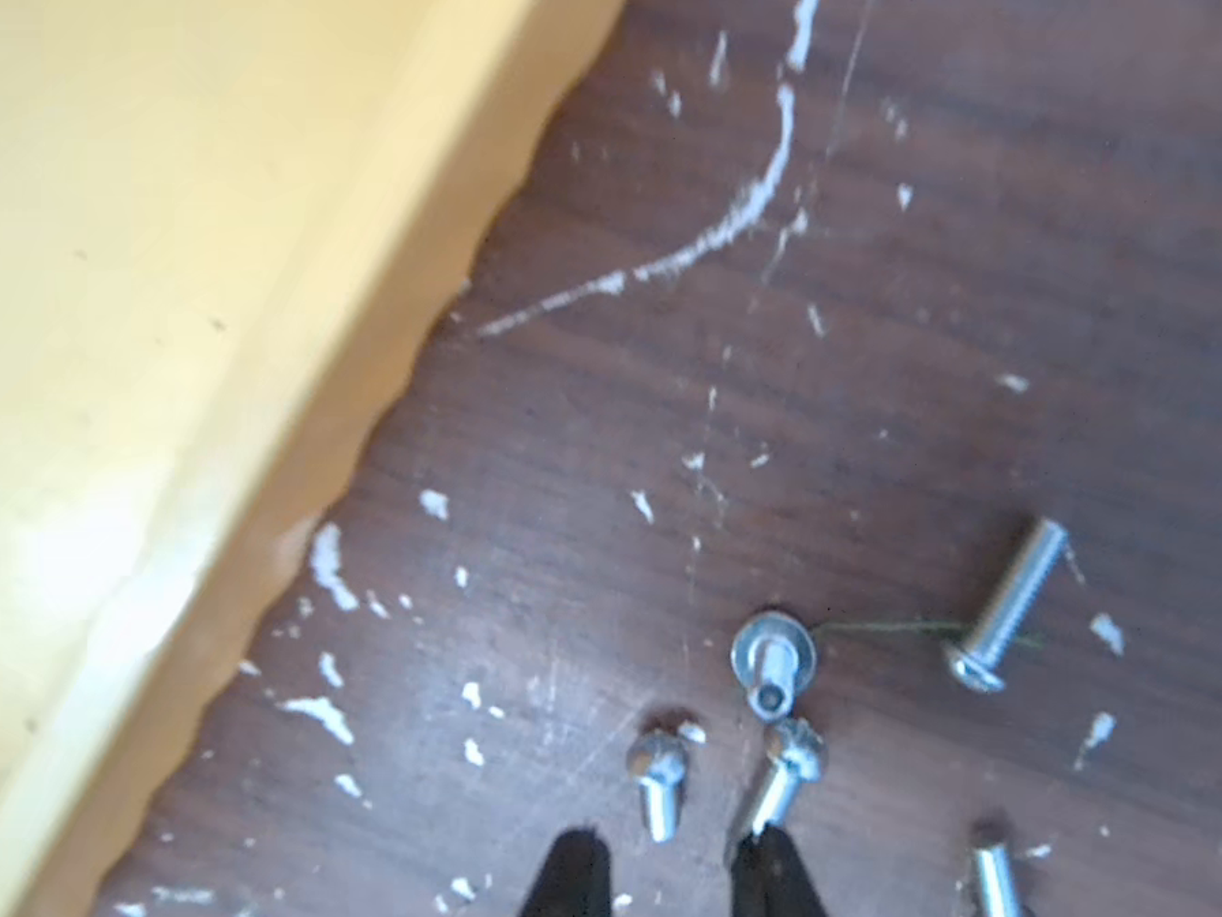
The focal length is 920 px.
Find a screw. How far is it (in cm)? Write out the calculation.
Position in the image: (969, 654)
Opposite edges: (965, 685), (1040, 517)
Size in the image = sqrt((1040 - 965)**2 + (685 - 517)**2) = 184 px
Physical size ~ 2.3 cm
Distance = focal length * physical size / size in the image = 920 * 2.3 / 184 = 11.5 cm
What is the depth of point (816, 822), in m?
0.135
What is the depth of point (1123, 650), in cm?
12.7
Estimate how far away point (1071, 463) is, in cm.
12.5
